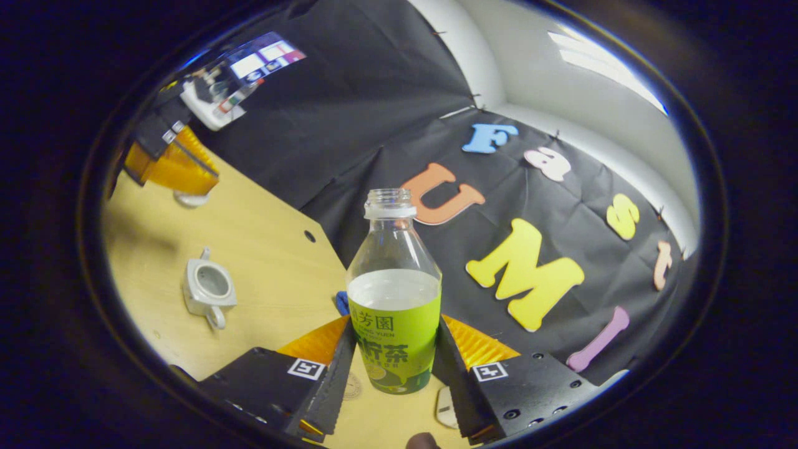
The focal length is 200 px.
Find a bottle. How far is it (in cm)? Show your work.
Position in the image: (394, 272)
Opposite edges: (347, 291), (441, 291)
Span in pixels = 441 - 347 = 94 px
True span ≈ 5.5 cm
Distance = focal length * true span / span in pixels = 200 * 5.5 / 94 = 11.7 cm
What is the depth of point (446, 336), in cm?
10.5
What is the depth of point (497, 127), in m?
1.040
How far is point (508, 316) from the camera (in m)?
0.507
